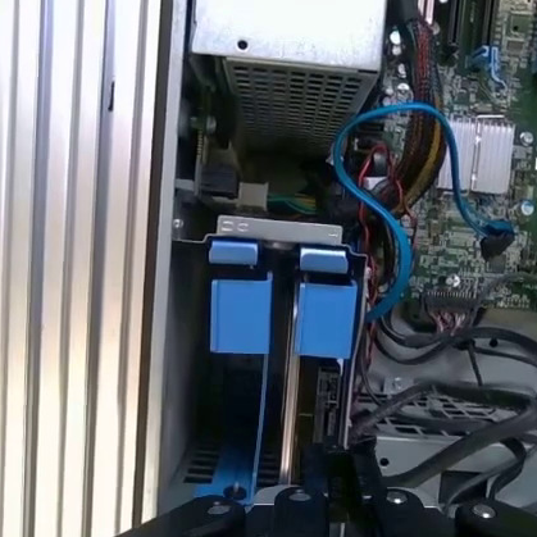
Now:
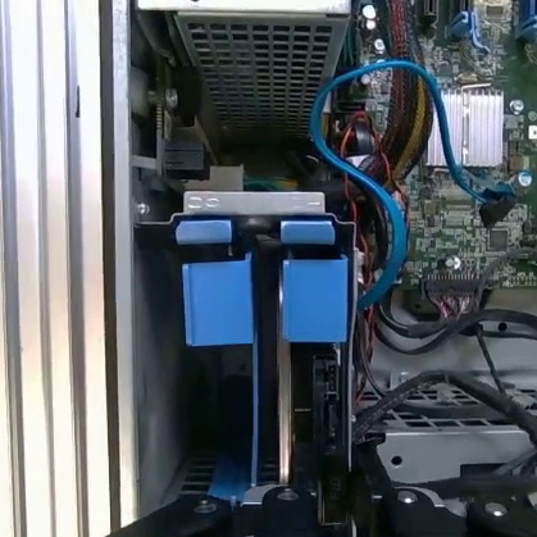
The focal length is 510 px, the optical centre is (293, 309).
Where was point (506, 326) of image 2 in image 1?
[497, 342]
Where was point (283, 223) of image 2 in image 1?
[303, 251]
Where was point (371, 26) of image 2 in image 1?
[396, 51]
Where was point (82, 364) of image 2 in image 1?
[98, 346]
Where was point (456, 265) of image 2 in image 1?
[456, 283]
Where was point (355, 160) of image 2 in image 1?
[371, 182]
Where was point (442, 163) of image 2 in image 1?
[451, 189]
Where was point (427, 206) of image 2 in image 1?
[434, 226]
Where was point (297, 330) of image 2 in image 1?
[308, 346]
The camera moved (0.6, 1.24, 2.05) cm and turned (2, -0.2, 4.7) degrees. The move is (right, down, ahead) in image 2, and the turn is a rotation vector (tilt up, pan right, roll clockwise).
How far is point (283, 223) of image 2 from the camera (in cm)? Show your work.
In image 1: (303, 251)
Lens distortion: small
With the camera's turn undone = (303, 251) rotated by (-2, 0.2, -4.7) degrees = (301, 268)
Disparity in y = 268 - 223 = 45 px
Pixels from centre = 268 - 309 = -41 px
Depth = (focal length * move down - pixels from centre * move ahead) / disparity = (510 * 1.24 - (-41) * 2.05) / 45 = (632.4 - (-84.05)) / 45 = 716.45 / 45 = 15.9 cm
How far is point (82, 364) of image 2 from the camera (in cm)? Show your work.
In image 1: (98, 346)
Lens distortion: small
With the camera's turn undone = (98, 346) rotated by (-2, 0.2, -4.7) degrees = (104, 380)
Disparity in x = 104 - 82 = 22 px
Pixels from centre = 104 - 293 = -189 px
Depth = (focal length * move right - pixels from centre * move ahead) / disparity = (510 * 0.6 - (-189) * 2.05) / 22 = (306 - (-387.45)) / 22 = 693.45 / 22 = 31.5 cm
